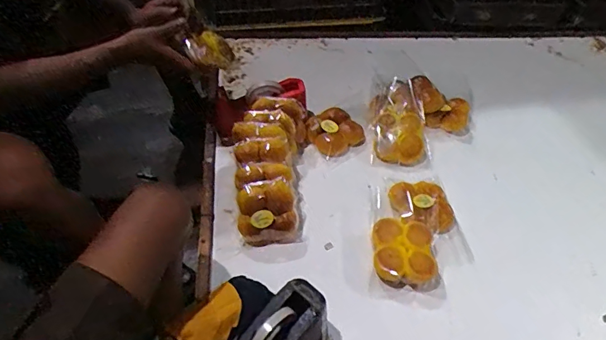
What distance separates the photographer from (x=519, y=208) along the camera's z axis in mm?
875

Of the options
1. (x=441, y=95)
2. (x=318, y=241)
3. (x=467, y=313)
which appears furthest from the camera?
(x=441, y=95)

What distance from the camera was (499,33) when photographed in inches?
51.98

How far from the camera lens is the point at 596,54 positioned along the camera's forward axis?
127.4 centimetres

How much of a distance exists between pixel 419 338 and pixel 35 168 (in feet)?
2.204

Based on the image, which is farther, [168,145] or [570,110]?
[168,145]

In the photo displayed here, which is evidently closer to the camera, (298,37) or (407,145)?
(407,145)

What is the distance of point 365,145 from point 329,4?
2.014ft

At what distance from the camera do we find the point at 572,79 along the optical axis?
1.199 meters

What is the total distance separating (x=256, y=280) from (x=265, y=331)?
0.154 m

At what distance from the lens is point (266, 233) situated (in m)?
0.788

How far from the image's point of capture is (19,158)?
70.0 cm

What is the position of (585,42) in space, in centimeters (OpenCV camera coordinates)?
(85.0, -38.5, 132.2)

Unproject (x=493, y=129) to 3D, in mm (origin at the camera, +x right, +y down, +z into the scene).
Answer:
(444, -94, 1027)

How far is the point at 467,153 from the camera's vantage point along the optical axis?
0.979m

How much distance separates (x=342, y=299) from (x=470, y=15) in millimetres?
927

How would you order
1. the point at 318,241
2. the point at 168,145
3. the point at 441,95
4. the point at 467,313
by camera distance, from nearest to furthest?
the point at 467,313, the point at 318,241, the point at 441,95, the point at 168,145

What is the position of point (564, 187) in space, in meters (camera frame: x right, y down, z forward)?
(0.542, 0.035, 0.911)

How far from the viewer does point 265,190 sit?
0.783m

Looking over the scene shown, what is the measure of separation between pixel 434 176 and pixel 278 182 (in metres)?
0.338

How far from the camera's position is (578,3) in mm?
1312

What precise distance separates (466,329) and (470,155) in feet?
1.335

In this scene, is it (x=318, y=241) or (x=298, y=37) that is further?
(x=298, y=37)
